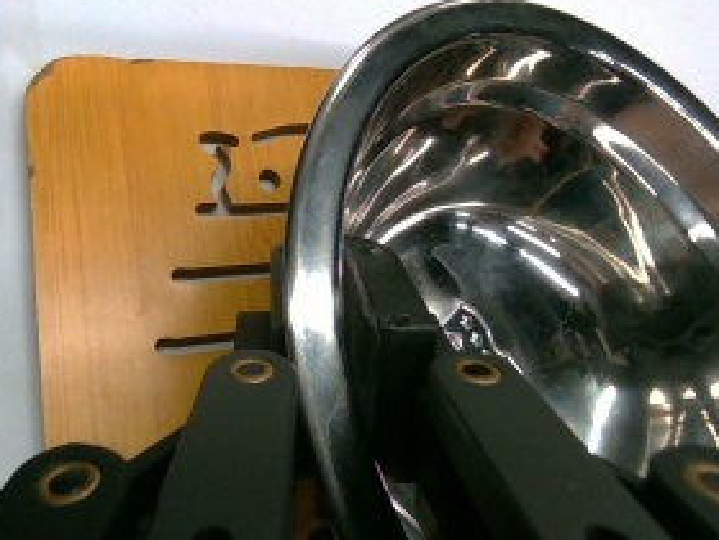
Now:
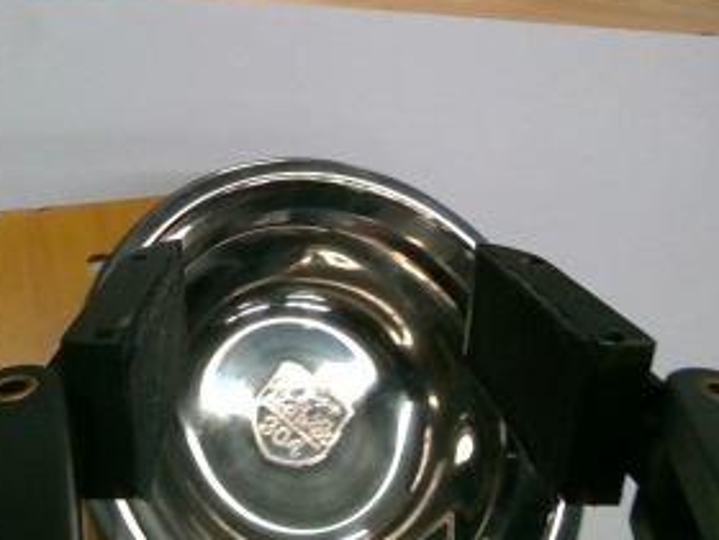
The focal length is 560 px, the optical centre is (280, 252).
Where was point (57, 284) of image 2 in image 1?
[160, 164]
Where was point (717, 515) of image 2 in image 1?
on the gripper
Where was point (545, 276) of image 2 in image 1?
on the gripper
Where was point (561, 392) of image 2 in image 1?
on the gripper
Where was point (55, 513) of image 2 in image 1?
on the gripper
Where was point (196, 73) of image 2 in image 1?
out of view
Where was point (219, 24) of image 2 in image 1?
out of view
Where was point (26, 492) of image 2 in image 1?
on the gripper
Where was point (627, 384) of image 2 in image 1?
on the gripper
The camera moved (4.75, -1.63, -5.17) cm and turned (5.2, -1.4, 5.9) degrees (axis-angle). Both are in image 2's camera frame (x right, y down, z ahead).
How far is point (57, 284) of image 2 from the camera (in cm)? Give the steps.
Match in image 1: (160, 164)
Lens distortion: small
With the camera's turn undone = (160, 164) rotated by (-5.2, 1.4, -5.9) degrees = (170, 228)
Disparity in x = 170 − 57 = 113 px
Pixels from centre = 170 − 280 = -110 px
Depth = (focal length × move right − pixels from centre × move ahead) / disparity = (560 × 4.75 − (-110) × (-5.17)) / 113 = (2660 − 568.7) / 113 = 2091.3 / 113 = 18.5 cm
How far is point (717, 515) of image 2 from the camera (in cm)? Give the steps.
Match in image 1: it moves with the camera, so can't triangulate
Depth by eye ≈ 5.3 cm
